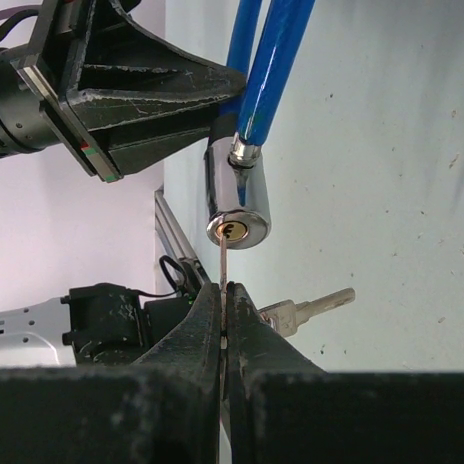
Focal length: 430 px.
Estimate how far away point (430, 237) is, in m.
0.173
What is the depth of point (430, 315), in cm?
17.7
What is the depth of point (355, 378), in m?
0.035
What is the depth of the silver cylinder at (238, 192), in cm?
16.0
